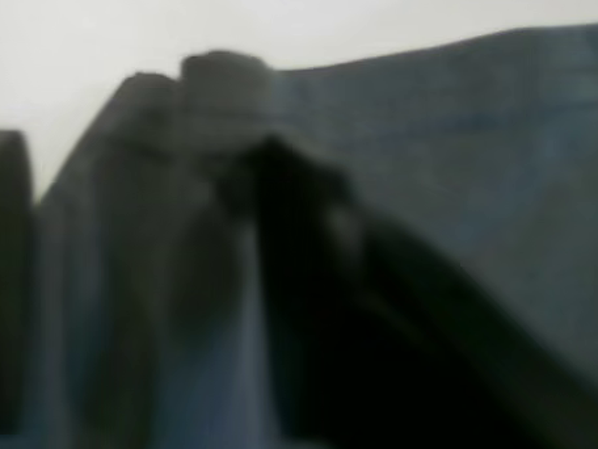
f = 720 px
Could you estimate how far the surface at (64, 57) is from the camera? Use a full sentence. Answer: Looking through the camera, the surface at (64, 57) is about 0.135 metres away.
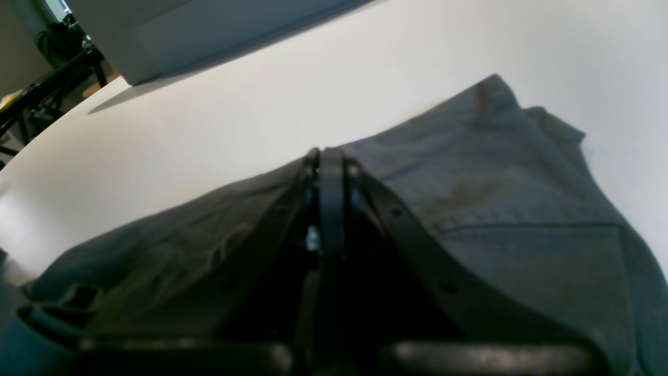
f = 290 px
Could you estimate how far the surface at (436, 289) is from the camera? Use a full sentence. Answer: Looking through the camera, the surface at (436, 289) is about 0.057 metres away.
